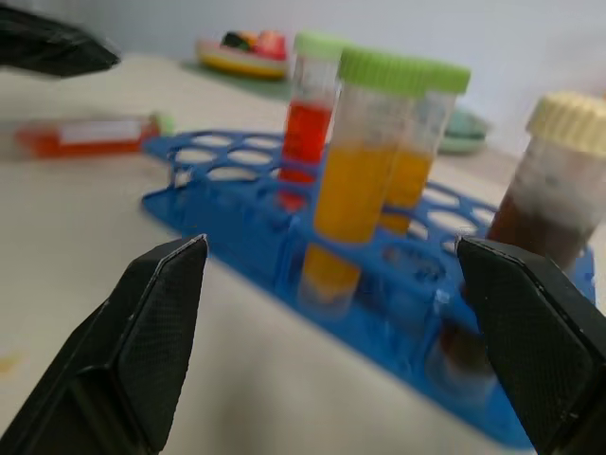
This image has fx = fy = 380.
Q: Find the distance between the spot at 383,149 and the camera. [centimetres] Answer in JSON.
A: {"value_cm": 14.9}
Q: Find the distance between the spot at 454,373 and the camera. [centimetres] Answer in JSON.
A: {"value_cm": 15.4}
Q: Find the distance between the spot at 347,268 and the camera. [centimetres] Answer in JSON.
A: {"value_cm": 17.5}
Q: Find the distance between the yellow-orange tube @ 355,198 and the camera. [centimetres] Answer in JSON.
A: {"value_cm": 15.9}
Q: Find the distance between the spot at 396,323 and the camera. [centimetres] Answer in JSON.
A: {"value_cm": 17.5}
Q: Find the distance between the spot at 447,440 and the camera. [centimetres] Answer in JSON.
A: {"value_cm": 14.0}
